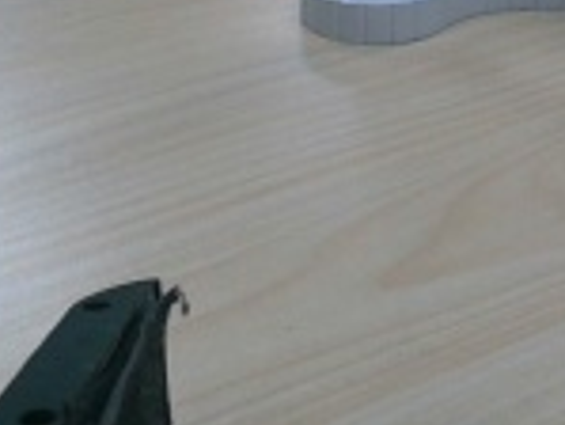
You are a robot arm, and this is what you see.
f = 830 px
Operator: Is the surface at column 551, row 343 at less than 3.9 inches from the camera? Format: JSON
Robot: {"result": false}
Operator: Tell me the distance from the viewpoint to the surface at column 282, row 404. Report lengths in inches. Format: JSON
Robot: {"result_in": 6.5}
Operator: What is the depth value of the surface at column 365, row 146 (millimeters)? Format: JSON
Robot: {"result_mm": 251}
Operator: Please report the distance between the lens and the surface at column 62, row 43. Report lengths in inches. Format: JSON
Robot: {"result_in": 12.7}
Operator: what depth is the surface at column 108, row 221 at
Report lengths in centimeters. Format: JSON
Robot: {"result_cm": 22.2}
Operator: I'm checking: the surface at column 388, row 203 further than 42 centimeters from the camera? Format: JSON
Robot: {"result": false}
